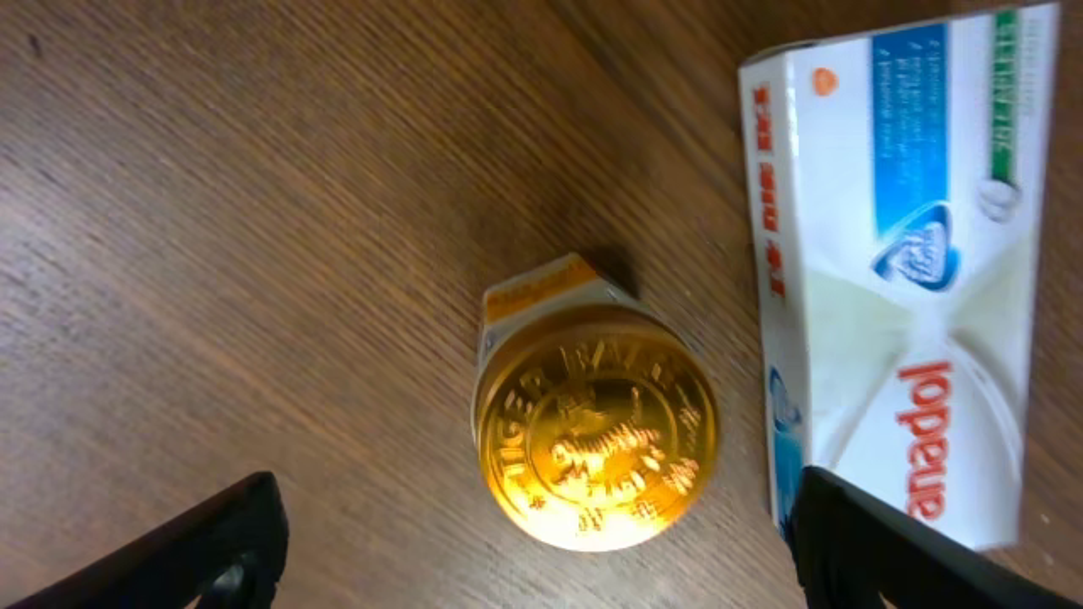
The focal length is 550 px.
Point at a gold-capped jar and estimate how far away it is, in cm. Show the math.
Pixel: (596, 425)
Endpoints: (479, 451), (694, 361)
Size in the image = √((694 - 479)² + (451 - 361)²) = 233 px
Actual size ≈ 3.5 cm
Depth = focal length × actual size / size in the image = 550 × 3.5 / 233 = 8.3 cm
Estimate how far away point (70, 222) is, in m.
0.120
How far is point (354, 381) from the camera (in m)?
0.134
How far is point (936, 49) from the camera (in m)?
0.101
